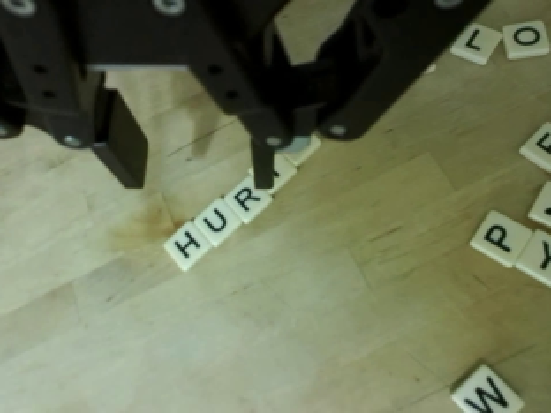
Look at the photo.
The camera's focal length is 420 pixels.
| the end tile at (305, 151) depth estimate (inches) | 8.3 |
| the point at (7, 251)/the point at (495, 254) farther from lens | point at (7, 251) |
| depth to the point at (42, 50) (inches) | 3.2 |
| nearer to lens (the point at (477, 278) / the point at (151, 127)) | point at (477, 278) |
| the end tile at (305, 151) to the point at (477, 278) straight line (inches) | 3.8 |
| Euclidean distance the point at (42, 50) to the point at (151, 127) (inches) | 6.4 |
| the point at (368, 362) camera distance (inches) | 7.0 |
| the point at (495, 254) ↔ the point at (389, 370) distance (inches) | 2.6 |
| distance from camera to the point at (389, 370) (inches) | 6.9 |
